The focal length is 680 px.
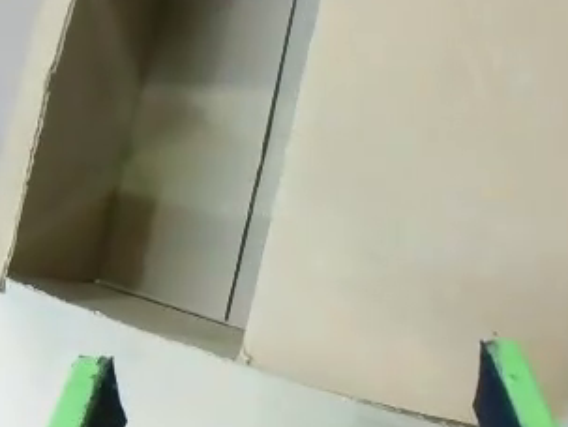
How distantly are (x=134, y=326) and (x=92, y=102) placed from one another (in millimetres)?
188

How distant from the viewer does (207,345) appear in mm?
320

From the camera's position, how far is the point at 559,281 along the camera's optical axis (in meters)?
0.219

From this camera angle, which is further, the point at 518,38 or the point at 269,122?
the point at 269,122

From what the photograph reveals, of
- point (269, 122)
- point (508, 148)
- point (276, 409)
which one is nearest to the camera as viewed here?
point (508, 148)

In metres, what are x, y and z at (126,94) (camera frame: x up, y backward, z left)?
(0.086, -0.475, 0.114)

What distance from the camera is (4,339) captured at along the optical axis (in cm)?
39.0

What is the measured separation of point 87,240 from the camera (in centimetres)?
47.1

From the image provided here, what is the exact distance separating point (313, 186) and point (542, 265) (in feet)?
0.280

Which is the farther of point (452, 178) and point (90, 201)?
point (90, 201)

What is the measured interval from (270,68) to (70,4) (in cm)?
15.6

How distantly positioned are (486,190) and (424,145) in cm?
2.7

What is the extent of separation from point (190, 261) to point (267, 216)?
6.4 centimetres

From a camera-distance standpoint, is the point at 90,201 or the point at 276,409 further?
the point at 90,201

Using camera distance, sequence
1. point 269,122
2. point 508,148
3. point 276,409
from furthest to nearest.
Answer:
point 269,122, point 276,409, point 508,148

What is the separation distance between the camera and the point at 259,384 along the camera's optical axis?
286 mm

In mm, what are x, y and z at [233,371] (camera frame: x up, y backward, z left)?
(-70, -293, 22)

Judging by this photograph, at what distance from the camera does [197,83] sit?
17.99 inches

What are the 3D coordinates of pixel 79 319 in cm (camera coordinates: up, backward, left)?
(-5.8, -35.1, 11.0)

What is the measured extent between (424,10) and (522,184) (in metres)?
0.072

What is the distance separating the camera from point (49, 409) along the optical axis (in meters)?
0.362

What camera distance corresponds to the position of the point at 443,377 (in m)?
0.224

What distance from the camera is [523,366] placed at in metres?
0.128
